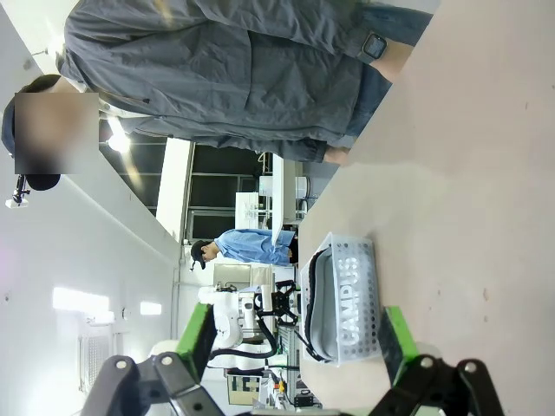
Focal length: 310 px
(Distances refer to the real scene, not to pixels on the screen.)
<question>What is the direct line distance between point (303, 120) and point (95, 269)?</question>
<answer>A string stretched from point (303, 120) to point (95, 269) would measure 2.919m.</answer>
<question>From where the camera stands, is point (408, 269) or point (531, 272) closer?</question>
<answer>From the camera's viewpoint, the closer of point (408, 269) and point (531, 272) is point (531, 272).</answer>
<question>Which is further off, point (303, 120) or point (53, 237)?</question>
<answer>For point (303, 120) versus point (53, 237), the deeper object is point (53, 237).</answer>
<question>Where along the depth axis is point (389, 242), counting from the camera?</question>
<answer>Point (389, 242) lies at roughly 0.442m from the camera.</answer>
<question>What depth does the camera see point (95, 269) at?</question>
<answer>The image puts point (95, 269) at a depth of 2.729m.</answer>
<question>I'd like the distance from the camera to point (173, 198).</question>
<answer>The depth of point (173, 198) is 5.742m.</answer>
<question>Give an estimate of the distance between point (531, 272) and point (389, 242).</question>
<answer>The distance separating point (531, 272) and point (389, 242) is roughly 0.265m.</answer>
